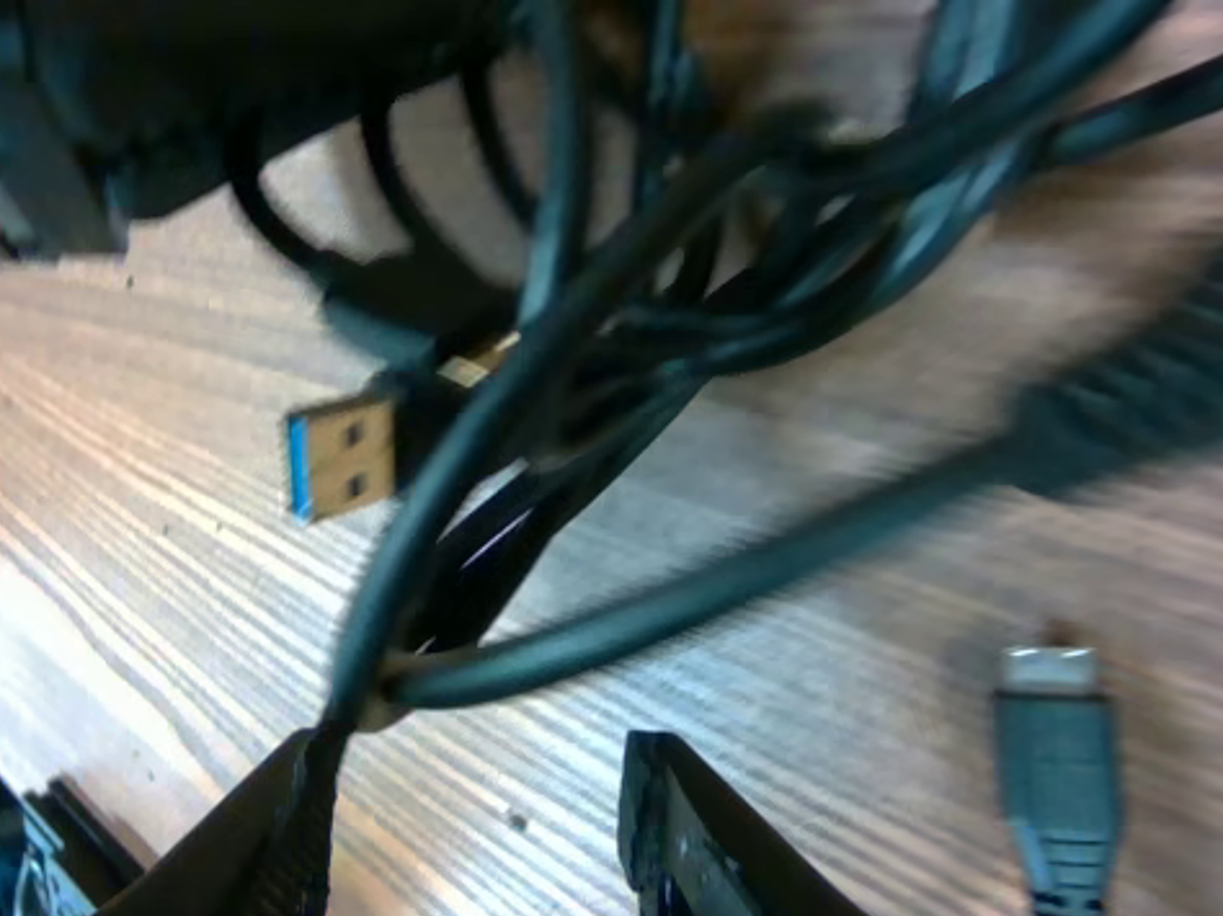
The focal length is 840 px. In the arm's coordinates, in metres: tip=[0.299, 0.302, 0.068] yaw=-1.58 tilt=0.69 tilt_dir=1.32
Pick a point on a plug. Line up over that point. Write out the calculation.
Plug: pixel (1056, 718)
Where the gripper would land: (758, 564)
Gap right in the picture ≈ 0.049 m
Gap up in the picture ≈ -0.011 m
Picture right, in the arm's axes = (cos(yaw), sin(yaw)) = (cos(-1.58), sin(-1.58)) = (-0.009, -1.000)
Picture up, in the arm's axes = (-sin(yaw), cos(yaw)) = (1.000, -0.009)
Move = gap right × picture right + gap up × picture up = 0.049 × (-0.009, -1.000) + (-0.011) × (1.000, -0.009) = (-0.011, -0.049) m
Goal = tip + move = (0.299, 0.302) + (-0.011, -0.049) = (0.288, 0.253) m
Length of the move = √((-0.011)² + (-0.049)²) = 0.050 m
Lined up already (within 0.02 m)? 0.050 ≥ 0.02, so no
